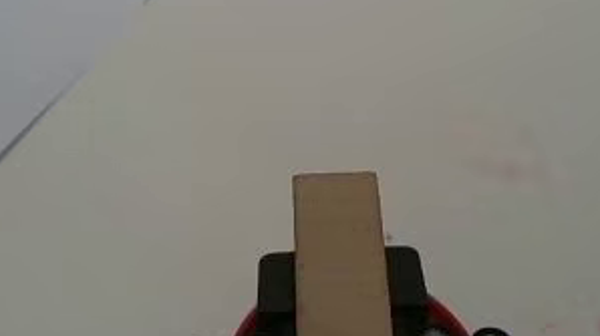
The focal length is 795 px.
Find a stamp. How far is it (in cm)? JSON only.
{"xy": [341, 280], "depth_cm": 14.9}
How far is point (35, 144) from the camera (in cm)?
23.9
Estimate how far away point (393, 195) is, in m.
0.25
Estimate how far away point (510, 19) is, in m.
0.31
